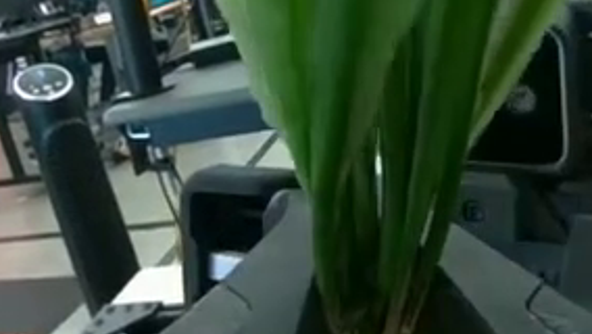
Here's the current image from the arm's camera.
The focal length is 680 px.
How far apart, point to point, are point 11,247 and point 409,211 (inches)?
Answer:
147.4 in.
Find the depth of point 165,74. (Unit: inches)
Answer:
40.9 in.
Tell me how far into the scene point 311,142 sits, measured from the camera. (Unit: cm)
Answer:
7.5 cm.
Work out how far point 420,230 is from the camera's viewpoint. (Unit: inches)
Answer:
3.2 in.
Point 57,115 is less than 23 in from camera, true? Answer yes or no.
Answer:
No.
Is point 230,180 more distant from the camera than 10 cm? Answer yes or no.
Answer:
Yes.
